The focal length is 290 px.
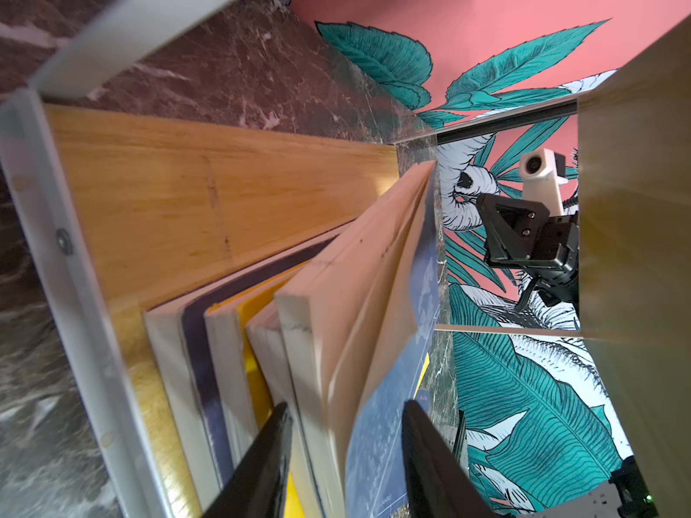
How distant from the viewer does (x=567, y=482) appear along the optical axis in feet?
2.49

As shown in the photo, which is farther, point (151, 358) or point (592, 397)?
point (592, 397)

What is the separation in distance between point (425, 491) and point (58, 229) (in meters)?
0.13

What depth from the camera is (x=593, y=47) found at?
42.1 cm

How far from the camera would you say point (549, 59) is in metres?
0.43

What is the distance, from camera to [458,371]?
839mm

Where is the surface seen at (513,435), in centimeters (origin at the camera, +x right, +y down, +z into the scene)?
(45.3, 44.5, 80.1)

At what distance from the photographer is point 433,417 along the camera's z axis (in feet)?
1.85

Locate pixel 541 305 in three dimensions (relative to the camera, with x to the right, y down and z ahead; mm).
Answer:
(478, 105, 714)

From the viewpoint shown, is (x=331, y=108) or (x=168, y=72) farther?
(x=331, y=108)

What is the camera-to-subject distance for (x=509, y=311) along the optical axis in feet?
2.46

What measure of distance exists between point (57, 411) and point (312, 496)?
3.73 inches

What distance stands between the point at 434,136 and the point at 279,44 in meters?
0.53

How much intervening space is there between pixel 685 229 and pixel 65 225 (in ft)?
0.77

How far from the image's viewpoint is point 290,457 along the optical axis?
0.10 meters

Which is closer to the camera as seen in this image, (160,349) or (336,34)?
(160,349)

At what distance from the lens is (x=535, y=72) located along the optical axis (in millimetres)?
474

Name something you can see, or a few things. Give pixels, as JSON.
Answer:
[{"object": "top navy book", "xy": [388, 404]}]
